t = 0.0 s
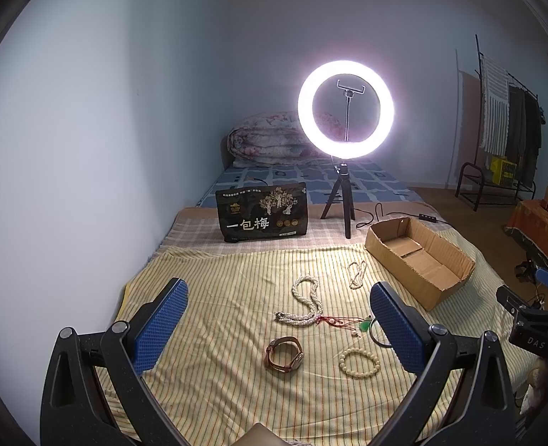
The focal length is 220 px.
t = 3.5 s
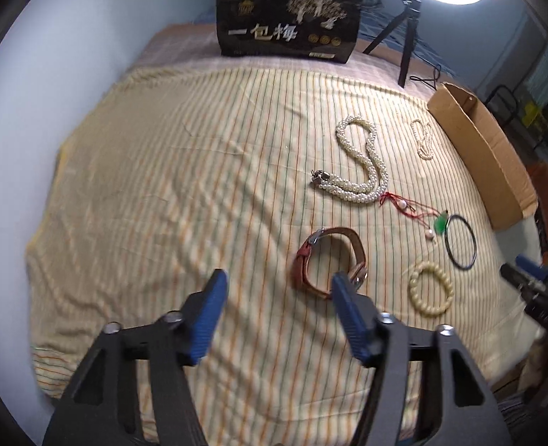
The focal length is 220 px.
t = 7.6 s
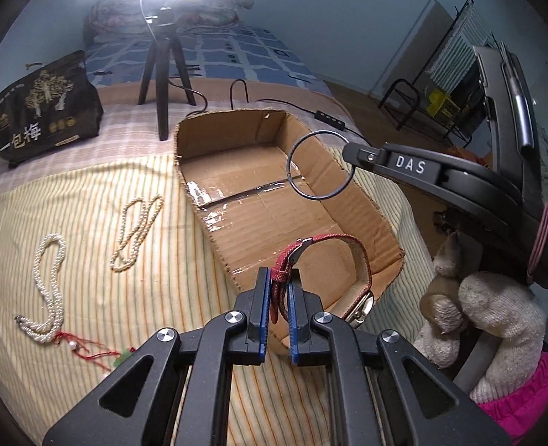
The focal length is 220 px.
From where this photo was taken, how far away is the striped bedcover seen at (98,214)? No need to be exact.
19 cm

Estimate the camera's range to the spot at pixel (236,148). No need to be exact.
30 cm

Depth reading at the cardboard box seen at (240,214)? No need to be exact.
25 cm

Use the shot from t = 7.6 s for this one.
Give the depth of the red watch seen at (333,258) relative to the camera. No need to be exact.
25 cm

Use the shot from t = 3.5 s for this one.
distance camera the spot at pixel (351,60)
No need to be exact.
32 cm

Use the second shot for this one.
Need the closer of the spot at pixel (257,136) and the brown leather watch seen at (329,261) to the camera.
The brown leather watch seen at (329,261)

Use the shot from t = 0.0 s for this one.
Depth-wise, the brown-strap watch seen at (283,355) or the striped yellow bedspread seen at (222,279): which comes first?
The brown-strap watch

